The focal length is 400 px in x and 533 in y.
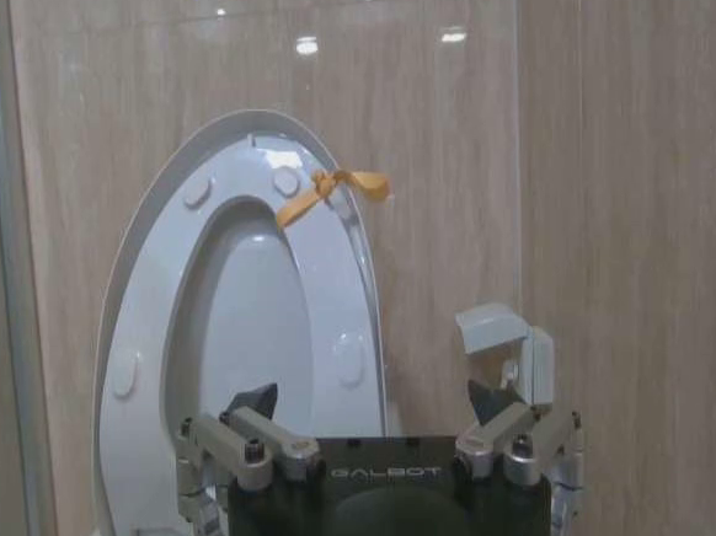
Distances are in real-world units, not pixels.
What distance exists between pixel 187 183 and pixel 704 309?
0.63 metres

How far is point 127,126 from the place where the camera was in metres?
0.86

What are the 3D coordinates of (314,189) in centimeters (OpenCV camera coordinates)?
(-6.0, -8.2, 55.4)

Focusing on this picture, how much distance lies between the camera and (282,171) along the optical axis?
56.8 cm

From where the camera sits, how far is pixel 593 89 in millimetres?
544

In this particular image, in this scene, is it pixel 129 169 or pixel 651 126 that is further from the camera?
pixel 129 169

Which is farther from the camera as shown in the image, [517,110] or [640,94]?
[517,110]

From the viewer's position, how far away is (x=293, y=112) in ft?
2.79

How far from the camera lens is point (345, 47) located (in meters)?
0.83

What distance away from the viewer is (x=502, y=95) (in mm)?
829

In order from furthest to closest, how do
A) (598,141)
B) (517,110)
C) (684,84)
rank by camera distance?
(517,110) → (598,141) → (684,84)

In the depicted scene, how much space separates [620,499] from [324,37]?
31.06 inches

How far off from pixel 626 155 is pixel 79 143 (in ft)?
3.35

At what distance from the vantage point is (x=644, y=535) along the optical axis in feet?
1.54

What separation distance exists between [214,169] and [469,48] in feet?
1.81

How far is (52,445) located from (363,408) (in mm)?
827

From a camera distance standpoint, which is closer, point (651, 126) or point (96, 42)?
point (651, 126)

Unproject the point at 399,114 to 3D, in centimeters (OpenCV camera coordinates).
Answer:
(8.8, -24.3, 84.4)

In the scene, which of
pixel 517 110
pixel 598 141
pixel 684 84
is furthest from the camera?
pixel 517 110

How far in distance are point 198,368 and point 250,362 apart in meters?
0.08

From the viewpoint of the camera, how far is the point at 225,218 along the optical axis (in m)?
0.58

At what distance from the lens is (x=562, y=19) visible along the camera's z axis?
624 millimetres

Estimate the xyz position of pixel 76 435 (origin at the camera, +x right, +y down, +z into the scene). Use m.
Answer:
(-0.632, 0.283, 0.891)
